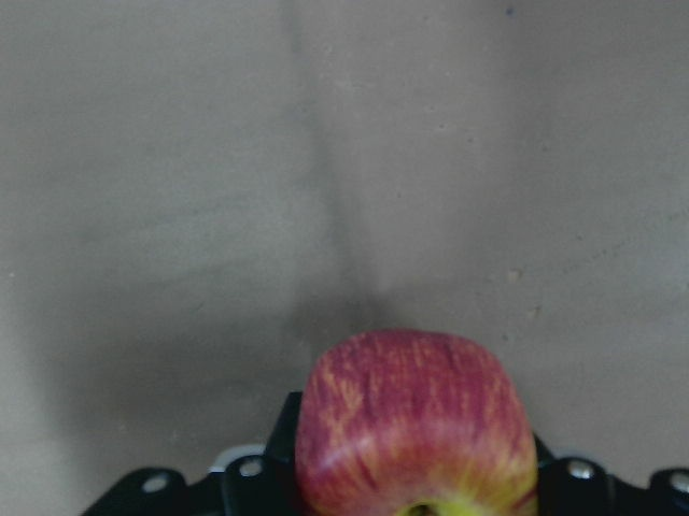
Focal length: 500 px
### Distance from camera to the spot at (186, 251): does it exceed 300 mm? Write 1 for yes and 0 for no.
0

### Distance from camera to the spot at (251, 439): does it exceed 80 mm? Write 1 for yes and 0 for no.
1

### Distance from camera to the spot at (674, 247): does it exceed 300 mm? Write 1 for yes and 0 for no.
0

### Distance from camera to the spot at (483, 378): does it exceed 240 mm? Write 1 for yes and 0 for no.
0

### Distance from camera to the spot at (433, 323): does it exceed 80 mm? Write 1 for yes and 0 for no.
1

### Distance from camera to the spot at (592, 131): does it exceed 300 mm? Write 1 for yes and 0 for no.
0

